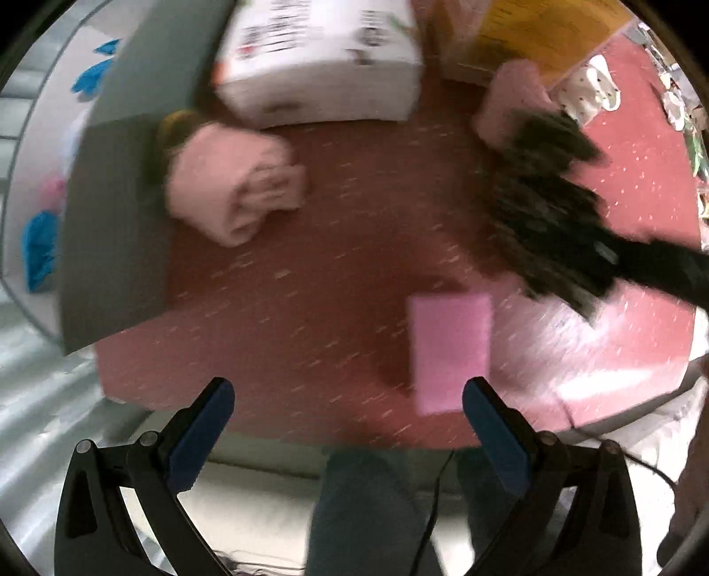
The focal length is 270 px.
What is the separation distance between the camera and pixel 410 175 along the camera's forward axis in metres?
0.141

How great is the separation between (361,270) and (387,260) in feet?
0.050

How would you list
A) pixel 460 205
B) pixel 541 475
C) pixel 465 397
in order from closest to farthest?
pixel 541 475, pixel 465 397, pixel 460 205

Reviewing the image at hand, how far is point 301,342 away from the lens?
0.537ft

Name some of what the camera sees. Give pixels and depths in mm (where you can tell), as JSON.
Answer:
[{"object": "flat pink sponge", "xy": [450, 349]}, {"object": "rolled towel", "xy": [231, 181], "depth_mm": 106}, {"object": "white printed pack", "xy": [319, 58]}, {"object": "red table", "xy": [309, 288], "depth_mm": 157}, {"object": "grey bin", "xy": [111, 221]}, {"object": "yellow box", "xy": [531, 35]}]

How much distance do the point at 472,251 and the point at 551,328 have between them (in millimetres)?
82

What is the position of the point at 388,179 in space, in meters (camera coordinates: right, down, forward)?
(0.023, -0.070, 0.142)

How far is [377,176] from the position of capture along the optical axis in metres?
0.142

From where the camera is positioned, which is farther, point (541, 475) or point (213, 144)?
point (213, 144)

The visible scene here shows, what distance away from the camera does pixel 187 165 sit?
0.344 ft

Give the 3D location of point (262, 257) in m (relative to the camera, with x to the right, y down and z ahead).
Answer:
(-0.050, -0.027, 0.156)

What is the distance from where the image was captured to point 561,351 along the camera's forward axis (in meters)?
0.149

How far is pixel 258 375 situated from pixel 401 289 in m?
0.106

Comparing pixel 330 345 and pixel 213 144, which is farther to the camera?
pixel 330 345

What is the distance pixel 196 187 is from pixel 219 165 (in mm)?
15

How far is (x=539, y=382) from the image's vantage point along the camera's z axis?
15.4 centimetres

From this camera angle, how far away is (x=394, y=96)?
0.357 ft

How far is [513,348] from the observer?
15.2cm
